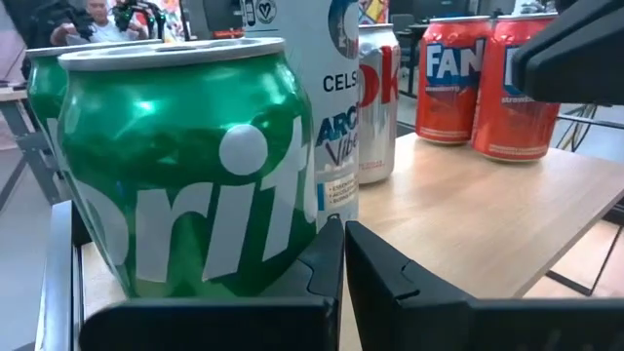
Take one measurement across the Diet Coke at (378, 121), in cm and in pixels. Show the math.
True span ≈ 11.5 cm
Opposite edges: (378, 180), (379, 24)
Apparent span = √((379 − 378)² + (180 − 24)²) = 156 px
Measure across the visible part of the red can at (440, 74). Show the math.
True span ≈ 5.4 cm
Opposite edges: (420, 71), (478, 82)
Apparent span = √((478 − 420)² + (82 − 71)²) = 59 px
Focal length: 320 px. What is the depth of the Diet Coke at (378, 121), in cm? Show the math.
Depth = focal length × true span ÷ apparent span = 320 × 11.5 ÷ 156 = 23.6 cm
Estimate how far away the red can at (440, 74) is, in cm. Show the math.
Depth = focal length × true span ÷ apparent span = 320 × 5.4 ÷ 59 = 29.3 cm
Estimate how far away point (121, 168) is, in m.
0.074
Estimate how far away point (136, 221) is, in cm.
8.0
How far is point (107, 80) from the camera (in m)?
0.074
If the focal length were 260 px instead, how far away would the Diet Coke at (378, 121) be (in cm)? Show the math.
Depth = focal length × true span ÷ apparent span = 260 × 11.5 ÷ 156 = 19.2 cm
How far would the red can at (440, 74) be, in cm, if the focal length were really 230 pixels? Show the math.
Depth = focal length × true span ÷ apparent span = 230 × 5.4 ÷ 59 = 21.1 cm
